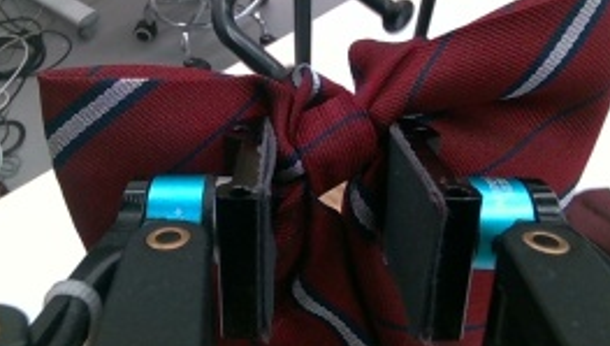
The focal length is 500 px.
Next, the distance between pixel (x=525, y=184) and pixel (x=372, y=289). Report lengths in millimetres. 36 millimetres
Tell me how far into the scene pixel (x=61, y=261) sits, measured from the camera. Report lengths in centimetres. 32.7 centimetres
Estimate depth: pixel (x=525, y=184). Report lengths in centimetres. 7.8 centimetres
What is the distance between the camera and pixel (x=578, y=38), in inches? 3.5 inches
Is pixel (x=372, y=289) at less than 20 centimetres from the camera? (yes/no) yes
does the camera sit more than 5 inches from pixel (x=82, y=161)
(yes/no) no
